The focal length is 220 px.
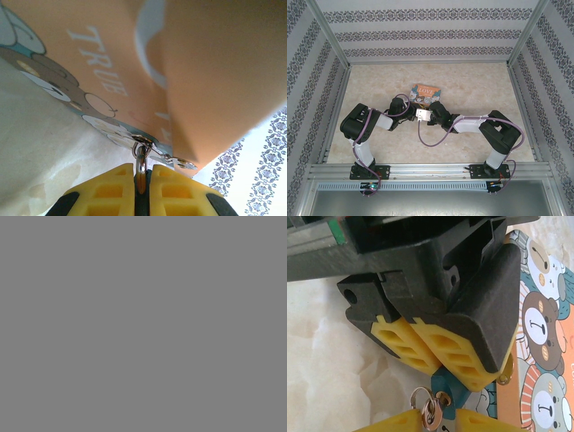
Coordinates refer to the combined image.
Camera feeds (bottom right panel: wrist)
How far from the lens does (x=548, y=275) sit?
0.523 feet

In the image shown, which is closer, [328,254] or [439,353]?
[328,254]

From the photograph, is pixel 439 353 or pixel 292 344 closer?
pixel 439 353

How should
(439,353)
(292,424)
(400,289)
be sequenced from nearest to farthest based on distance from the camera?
(400,289), (439,353), (292,424)

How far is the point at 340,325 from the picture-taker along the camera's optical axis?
0.452ft

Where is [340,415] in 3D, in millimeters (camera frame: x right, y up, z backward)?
(-51, -52, -126)

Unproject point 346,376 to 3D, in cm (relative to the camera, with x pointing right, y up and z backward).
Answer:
(-5.0, -3.1, -13.3)

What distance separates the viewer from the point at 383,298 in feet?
0.25

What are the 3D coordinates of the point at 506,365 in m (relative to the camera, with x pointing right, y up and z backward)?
(0.040, -0.022, -0.116)

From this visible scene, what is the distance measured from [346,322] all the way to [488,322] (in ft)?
0.33

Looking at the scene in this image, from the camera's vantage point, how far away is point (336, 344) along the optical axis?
134 mm

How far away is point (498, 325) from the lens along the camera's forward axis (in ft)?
0.25

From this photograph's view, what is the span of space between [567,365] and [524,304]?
5.7cm

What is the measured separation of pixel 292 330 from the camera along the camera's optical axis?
0.12 meters

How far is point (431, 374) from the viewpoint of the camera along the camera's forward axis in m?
0.12

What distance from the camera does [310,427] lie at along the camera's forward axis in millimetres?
116

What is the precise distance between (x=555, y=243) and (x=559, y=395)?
0.33m

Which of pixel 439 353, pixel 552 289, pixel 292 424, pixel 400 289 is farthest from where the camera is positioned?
pixel 552 289

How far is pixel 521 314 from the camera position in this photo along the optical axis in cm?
12.6

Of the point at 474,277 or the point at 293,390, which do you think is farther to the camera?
the point at 293,390

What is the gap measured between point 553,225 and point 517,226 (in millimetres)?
132

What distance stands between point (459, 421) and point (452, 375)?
1.07 inches

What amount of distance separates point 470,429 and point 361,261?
0.200ft
